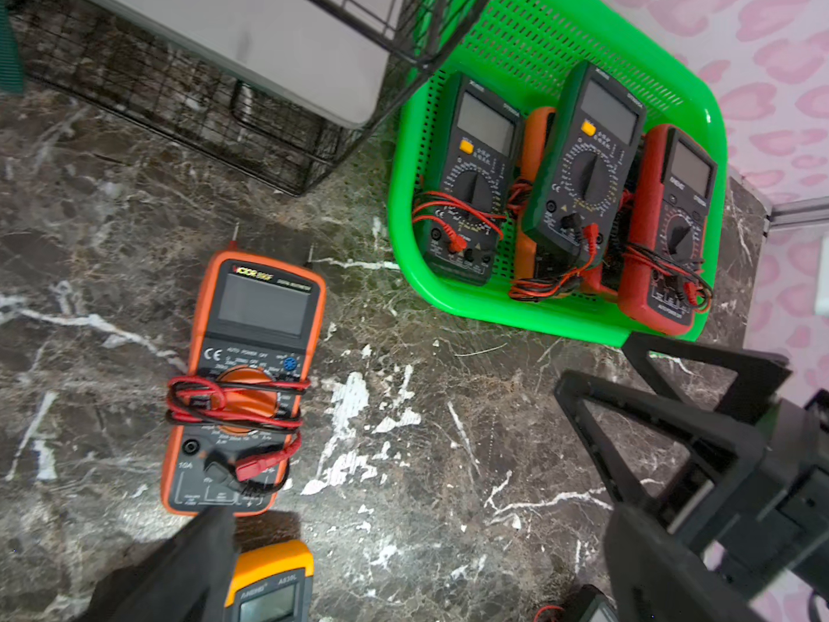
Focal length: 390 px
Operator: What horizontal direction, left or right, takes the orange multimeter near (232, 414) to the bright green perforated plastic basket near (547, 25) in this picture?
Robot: right
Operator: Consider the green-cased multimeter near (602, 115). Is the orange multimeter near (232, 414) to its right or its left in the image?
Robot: left
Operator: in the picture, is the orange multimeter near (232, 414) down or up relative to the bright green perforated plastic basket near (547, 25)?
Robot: down
